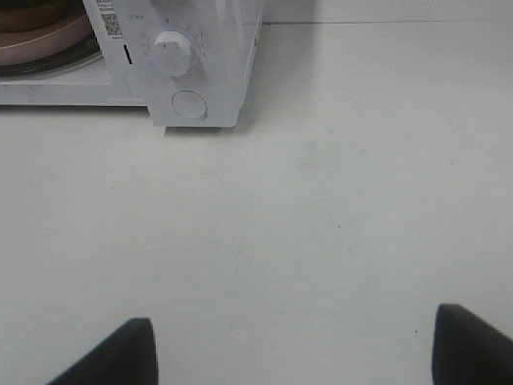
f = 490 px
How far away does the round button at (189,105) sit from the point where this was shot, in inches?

20.1 inches

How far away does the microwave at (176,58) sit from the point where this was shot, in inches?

17.8 inches

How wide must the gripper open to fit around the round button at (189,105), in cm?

3.4 centimetres

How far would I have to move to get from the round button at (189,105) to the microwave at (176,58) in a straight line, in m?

0.067 metres

